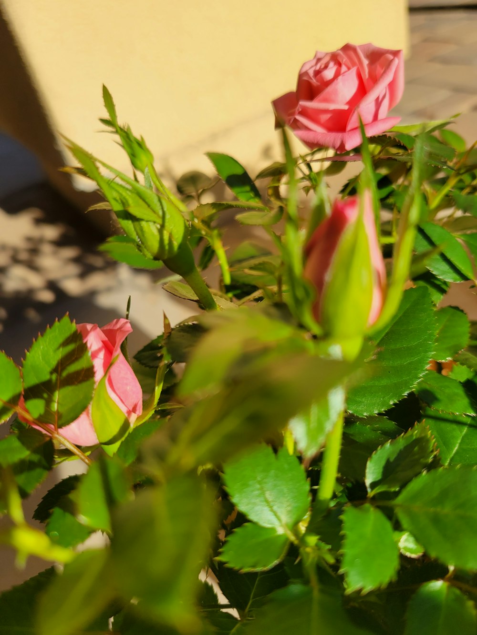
Operator: Please estimate the real-world length of the rose petal near <346, 136>, taking its longest visible dimension. Use a full sentence.
Robot: The estimate for the length of the rose petal near <346, 136> is 0.031m.
Operator: Please estimate the real-world length of the pink rose bud near <347, 268>, taking its longest visible dimension. Use a full sentence.
Robot: The estimate for the length of the pink rose bud near <347, 268> is 0.023m.
Operator: Looking at the picture, what's the actual width of the pink rose bud near <347, 268>? Use a full sentence.
Robot: From the image, the width of the pink rose bud near <347, 268> is estimated at 0.013m.
Operator: Width of the green stem near <327, 472> please. Use a full sentence.
Robot: Side to side, the width of the green stem near <327, 472> is about 0.003m.
